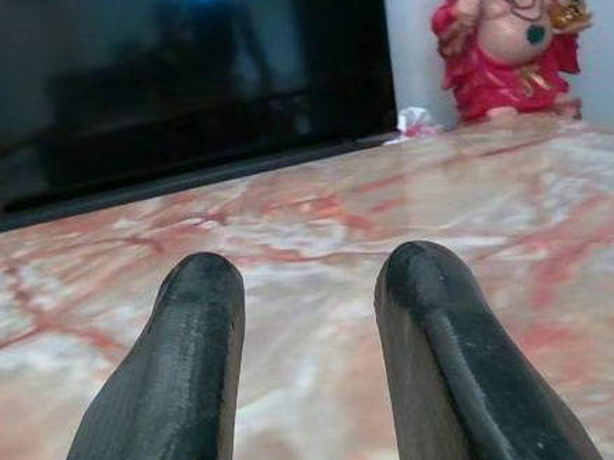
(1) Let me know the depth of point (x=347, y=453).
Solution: Roughly 279 mm.
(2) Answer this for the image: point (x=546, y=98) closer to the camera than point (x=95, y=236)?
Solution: no
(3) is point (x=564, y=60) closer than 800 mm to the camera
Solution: no
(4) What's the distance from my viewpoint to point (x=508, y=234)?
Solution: Roughly 482 mm.
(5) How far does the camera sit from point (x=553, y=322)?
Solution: 354 mm.
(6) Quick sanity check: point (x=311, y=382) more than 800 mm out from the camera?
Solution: no
